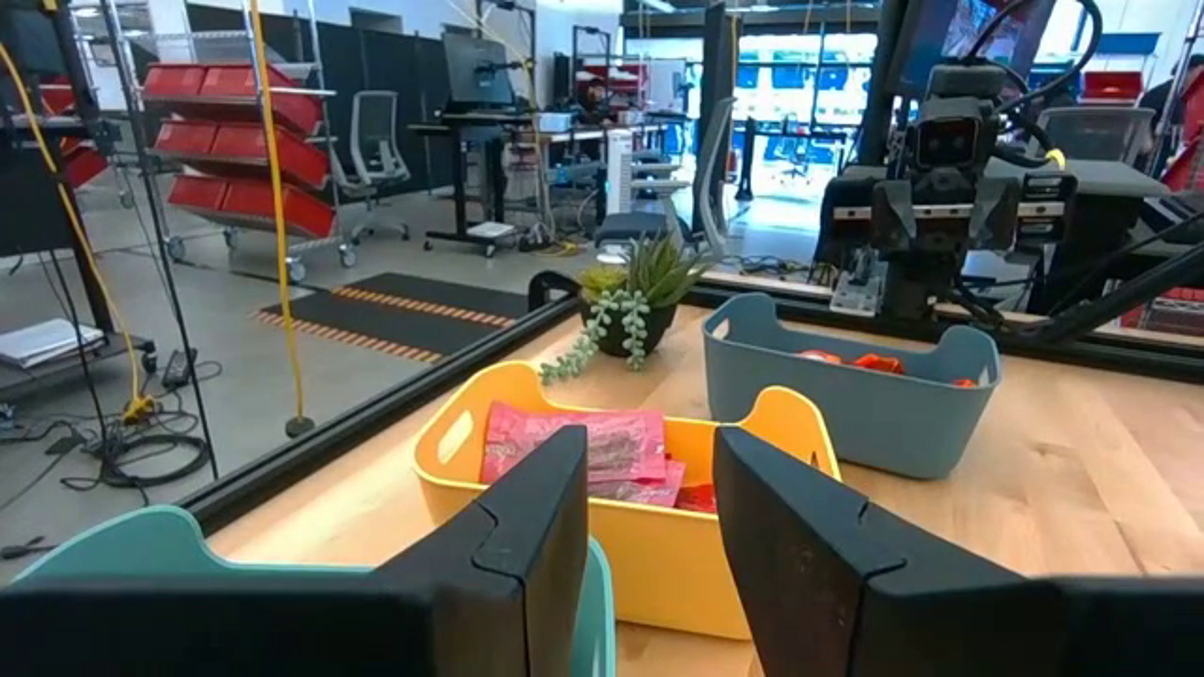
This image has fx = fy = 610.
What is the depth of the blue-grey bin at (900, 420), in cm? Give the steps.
Real span ~ 18.2 cm
Edges: (705, 364), (984, 409)
Span in pixels = sqrt((984 - 705)**2 + (409 - 364)**2) = 283 px
Distance from the camera = focal length * real span / span in pixels = 610 * 18.2 / 283 = 39.2 cm
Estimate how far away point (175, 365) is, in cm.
257.2
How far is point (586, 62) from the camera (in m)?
4.253
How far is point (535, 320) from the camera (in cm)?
65.4
